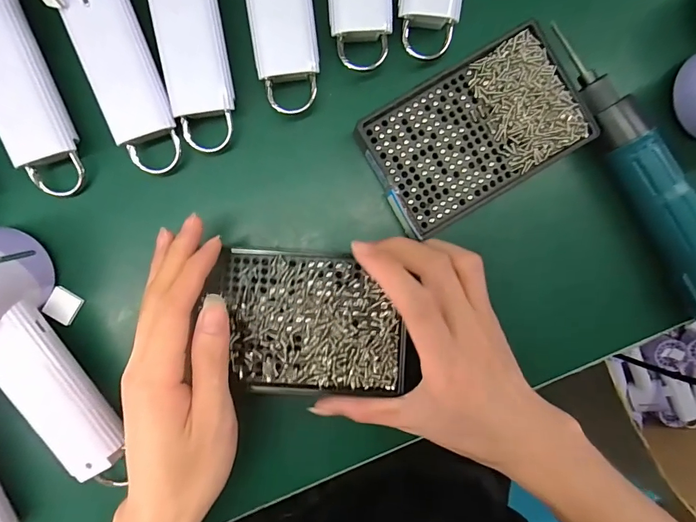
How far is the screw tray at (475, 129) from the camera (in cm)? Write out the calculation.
Edges: (383, 188), (569, 79)
Physical span ≈ 14.9 cm
Apparent span = √((569 − 383)² + (188 − 79)²) = 216 px
Focal length ≈ 400 px
Depth = focal length × physical span ÷ apparent span = 400 × 14.9 ÷ 216 = 27.6 cm
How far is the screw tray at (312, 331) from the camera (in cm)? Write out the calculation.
Edges: (222, 249), (417, 384)
Physical span ≈ 15.0 cm
Apparent span = √((417 − 222)² + (384 − 249)²) = 237 px
Depth = focal length × physical span ÷ apparent span = 400 × 15.0 ÷ 237 = 25.3 cm
